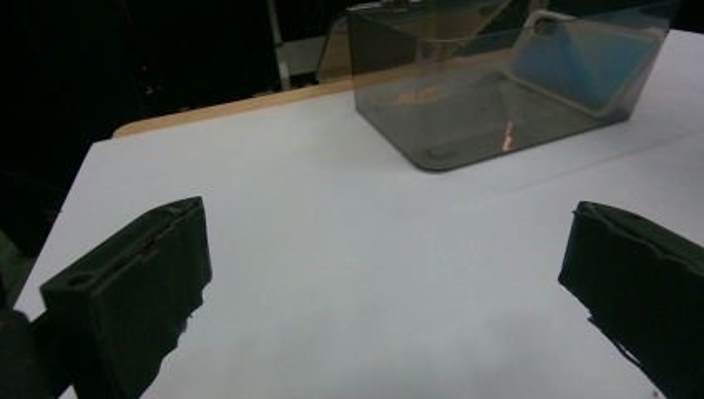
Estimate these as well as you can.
**Distance from the spot at [306, 216] to the spot at [623, 24] in centimetres? Roughly is fine.**
27

**Compare the depth of the spot at [268, 330] and the spot at [306, 216]; which is closer to the camera?**
spot at [268, 330]

**Which one's further back, the spot at [308, 303] or the spot at [623, 24]?**
spot at [623, 24]

**does the spot at [188, 78] sit further than 120 cm away from the lens
Answer yes or no.**
Yes

**Please identify which of the spot at [384, 115] and the spot at [557, 293] is nearest the camera.**
spot at [557, 293]

